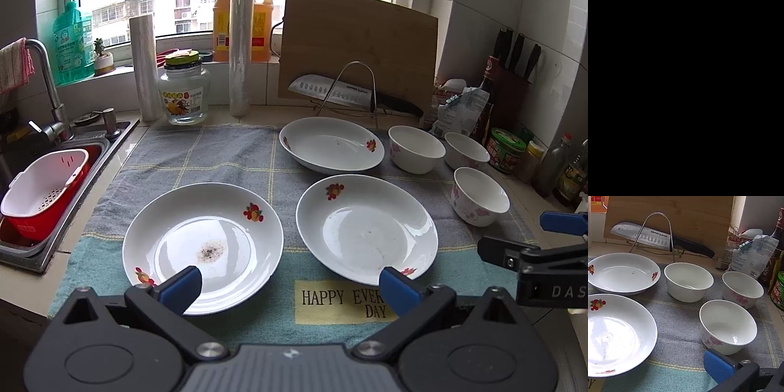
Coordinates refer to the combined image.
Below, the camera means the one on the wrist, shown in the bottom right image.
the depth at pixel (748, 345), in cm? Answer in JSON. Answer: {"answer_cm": 37.9}
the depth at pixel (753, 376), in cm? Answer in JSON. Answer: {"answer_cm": 8.3}
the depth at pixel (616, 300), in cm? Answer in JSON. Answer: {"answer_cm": 36.4}
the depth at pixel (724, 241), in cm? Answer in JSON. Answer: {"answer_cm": 56.0}
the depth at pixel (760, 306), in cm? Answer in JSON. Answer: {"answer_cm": 50.5}
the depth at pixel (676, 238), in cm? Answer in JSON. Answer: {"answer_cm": 53.4}
